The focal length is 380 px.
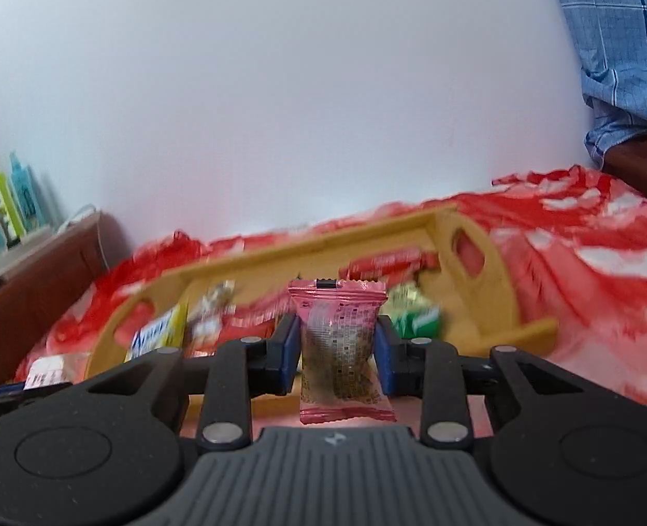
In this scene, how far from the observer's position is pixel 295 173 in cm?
65.0

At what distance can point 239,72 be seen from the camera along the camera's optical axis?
58.3cm

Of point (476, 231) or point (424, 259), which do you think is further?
point (424, 259)

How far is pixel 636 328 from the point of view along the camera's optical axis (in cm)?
20.0

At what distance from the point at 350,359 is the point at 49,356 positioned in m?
0.505

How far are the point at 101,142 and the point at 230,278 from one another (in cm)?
47.7

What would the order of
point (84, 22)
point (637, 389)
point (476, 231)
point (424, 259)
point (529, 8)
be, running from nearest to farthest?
point (637, 389) < point (476, 231) < point (424, 259) < point (529, 8) < point (84, 22)

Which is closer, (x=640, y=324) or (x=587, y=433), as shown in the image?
(x=587, y=433)

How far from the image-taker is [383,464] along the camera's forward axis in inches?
2.04

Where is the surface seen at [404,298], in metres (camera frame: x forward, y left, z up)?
(0.298, -0.063, -0.028)

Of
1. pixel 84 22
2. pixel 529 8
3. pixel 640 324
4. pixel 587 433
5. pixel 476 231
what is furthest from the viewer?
pixel 84 22

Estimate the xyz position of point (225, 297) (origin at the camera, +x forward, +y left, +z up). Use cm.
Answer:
(38.8, 10.0, -3.6)

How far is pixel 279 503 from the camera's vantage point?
1.75 inches

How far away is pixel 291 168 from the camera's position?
2.123ft

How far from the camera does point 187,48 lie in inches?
22.49

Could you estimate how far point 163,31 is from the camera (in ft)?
1.833

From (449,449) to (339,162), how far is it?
609 millimetres

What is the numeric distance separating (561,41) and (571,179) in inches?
9.45

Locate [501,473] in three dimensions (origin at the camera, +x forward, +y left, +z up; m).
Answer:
(0.047, -0.026, -0.032)

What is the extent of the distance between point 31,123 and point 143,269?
0.469m

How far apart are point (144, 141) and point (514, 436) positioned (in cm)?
75.5

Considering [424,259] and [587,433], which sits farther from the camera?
[424,259]

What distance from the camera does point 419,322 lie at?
0.792ft
